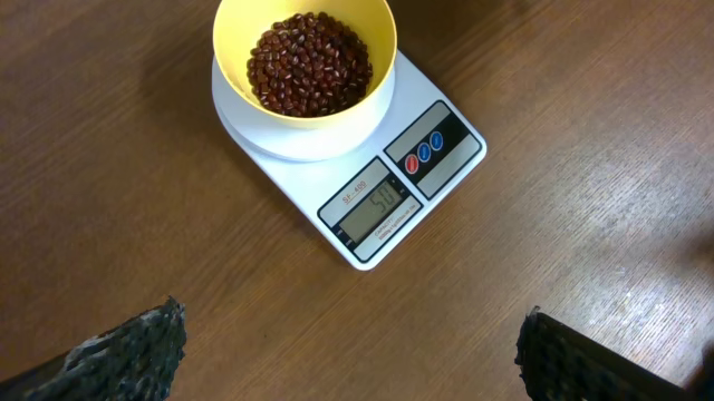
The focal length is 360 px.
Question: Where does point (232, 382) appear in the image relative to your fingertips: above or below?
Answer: below

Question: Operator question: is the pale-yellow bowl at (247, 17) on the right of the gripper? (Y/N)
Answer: N

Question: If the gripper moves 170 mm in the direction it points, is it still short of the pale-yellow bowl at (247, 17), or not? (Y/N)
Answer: Y

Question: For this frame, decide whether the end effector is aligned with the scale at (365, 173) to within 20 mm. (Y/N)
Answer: N

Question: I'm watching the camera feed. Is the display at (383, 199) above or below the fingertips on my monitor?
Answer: above

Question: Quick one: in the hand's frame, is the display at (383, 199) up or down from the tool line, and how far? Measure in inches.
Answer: 2.1 down

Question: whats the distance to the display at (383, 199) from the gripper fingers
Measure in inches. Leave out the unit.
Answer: 7.8

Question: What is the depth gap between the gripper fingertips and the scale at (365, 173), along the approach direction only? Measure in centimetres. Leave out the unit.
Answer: 19.7

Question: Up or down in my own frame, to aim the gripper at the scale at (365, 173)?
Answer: down

